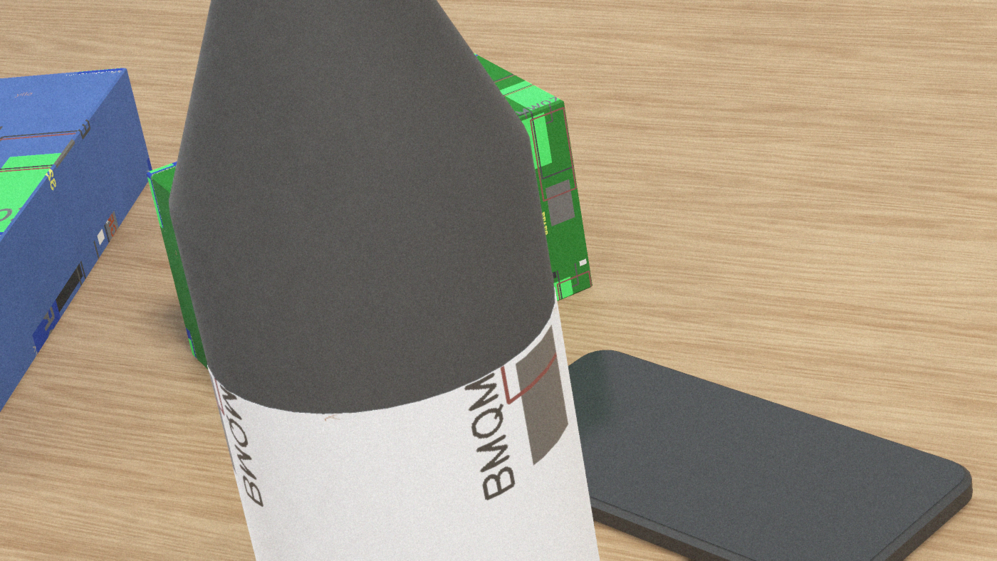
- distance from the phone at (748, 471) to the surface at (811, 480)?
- 0.020 m
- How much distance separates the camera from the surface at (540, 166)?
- 0.772 m
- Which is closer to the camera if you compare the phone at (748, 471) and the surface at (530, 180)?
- The surface at (530, 180)
